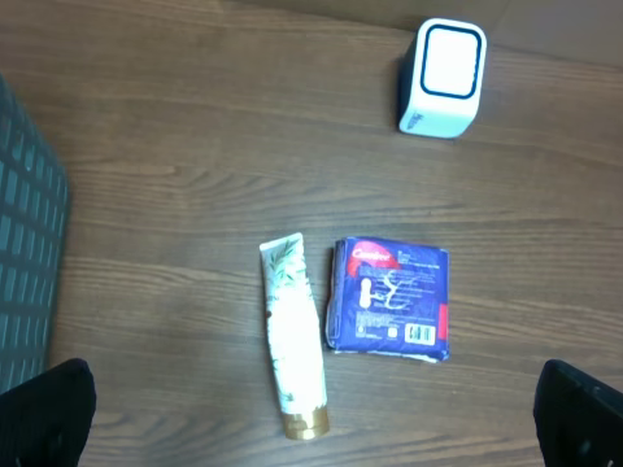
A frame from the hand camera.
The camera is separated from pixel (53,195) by forty-two centimetres.
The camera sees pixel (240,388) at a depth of forty-six centimetres.
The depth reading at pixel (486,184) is fifty-seven centimetres.
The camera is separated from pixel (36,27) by fifty-two centimetres.
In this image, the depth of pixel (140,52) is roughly fifty-four centimetres.
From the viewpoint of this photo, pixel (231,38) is fifty-six centimetres away.
